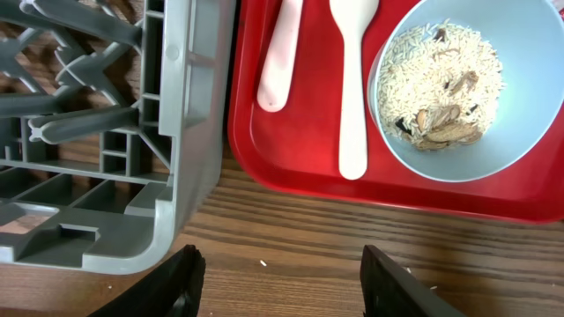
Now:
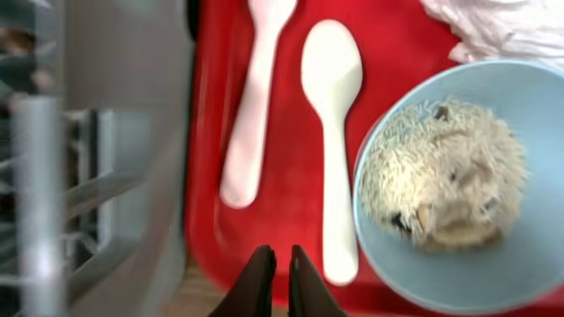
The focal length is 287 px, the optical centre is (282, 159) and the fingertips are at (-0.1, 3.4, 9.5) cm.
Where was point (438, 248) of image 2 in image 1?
[431, 146]
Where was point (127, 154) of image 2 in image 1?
[201, 44]
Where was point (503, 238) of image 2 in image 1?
[481, 135]
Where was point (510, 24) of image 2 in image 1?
out of view
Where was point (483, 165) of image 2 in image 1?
[470, 77]
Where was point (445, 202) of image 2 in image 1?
[439, 108]
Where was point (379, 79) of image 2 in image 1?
[391, 3]
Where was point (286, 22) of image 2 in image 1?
out of view
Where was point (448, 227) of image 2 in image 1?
[440, 128]
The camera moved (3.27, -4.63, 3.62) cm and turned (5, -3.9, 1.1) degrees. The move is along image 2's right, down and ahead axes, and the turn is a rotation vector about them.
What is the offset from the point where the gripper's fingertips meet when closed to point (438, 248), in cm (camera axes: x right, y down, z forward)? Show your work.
In image 1: (431, 146)
Lens distortion: small
With the camera's turn undone = (431, 146) rotated by (-5, 3.9, -1.1) degrees = (457, 168)
Parallax in y = 168 - 248 = -80 px
Pixels from centre = 168 - 159 = 9 px
Depth = (focal length * move down - pixels from centre * move ahead) / parallax = (287 * (-4.63) - 9 * 3.62) / (-80) = (-1328.81 - 32.58) / (-80) = -1361.39 / (-80) = 17.0 cm
Right of the camera = (x - centre x) * depth / focal length = (438 - 282) * 17.0 / 287 = 9.2 cm
Down from the camera = (y - centre y) * depth / focal length = (248 - 159) * 17.0 / 287 = 5.3 cm
Offset = (right, down, depth) - fingertips = (9.2, 5.3, 17.0) - (-0.1, 3.4, 9.5) = (9.3, 1.9, 7.5) cm
Would the fingertips close on that exact spot? no
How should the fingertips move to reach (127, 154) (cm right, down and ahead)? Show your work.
In image 1: (201, 44)
Lens distortion: small
With the camera's turn undone = (201, 44) rotated by (-5, 3.9, -1.1) degrees = (222, 75)
Parallax in x = 222 - 127 = 95 px
Pixels from centre = 222 - 282 = -60 px
Depth = (focal length * move right - pixels from centre * move ahead) / parallax = (287 * 3.27 - (-60) * 3.62) / 95 = (938.49 - (-217.2)) / 95 = 1155.69 / 95 = 12.2 cm
Right of the camera = (x - centre x) * depth / focal length = (127 - 282) * 12.2 / 287 = -6.6 cm
Down from the camera = (y - centre y) * depth / focal length = (154 - 159) * 12.2 / 287 = -0.2 cm
Offset = (right, down, depth) - fingertips = (-6.6, -0.2, 12.2) - (-0.1, 3.4, 9.5) = (-6.5, -3.6, 2.7) cm
Would the fingertips close on that exact spot? no
